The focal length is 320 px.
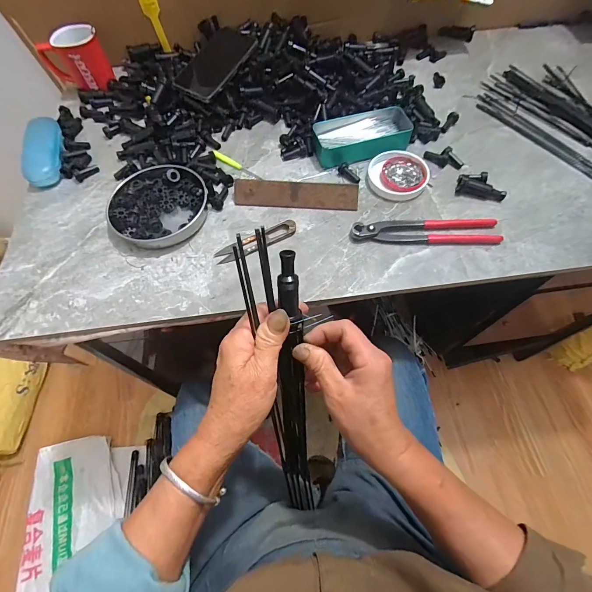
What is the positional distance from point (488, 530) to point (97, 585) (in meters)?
0.29

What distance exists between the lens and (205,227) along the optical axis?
0.47m

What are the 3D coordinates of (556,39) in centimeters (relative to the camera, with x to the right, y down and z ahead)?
(56.4, -55.6, 69.8)

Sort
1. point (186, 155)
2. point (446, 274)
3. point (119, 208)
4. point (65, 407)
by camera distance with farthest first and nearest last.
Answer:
1. point (65, 407)
2. point (186, 155)
3. point (119, 208)
4. point (446, 274)

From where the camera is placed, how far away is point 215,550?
16.48 inches

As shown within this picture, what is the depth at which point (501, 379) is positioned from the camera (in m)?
1.16

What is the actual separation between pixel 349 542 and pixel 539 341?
1.14 metres

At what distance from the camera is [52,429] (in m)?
1.11

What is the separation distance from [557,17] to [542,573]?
1058 mm

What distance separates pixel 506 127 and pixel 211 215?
0.53 m

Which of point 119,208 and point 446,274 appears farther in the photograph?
point 119,208

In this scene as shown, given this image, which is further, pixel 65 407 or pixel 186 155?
pixel 65 407

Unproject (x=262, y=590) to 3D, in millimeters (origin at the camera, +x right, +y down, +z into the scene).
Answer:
(-23, 205, 224)

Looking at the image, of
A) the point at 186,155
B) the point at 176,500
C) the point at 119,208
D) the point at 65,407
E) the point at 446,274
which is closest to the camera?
the point at 176,500

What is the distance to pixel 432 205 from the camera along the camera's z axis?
1.593 feet

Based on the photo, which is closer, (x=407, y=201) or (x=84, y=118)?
(x=407, y=201)

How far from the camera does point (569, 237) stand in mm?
445

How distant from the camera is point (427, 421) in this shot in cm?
50.6

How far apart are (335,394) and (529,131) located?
0.60m

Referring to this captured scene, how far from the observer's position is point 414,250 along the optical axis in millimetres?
441

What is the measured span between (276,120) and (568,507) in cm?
137.8

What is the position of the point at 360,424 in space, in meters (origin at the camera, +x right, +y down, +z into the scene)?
(0.052, 0.103, 0.259)

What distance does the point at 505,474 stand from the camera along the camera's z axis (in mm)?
1037
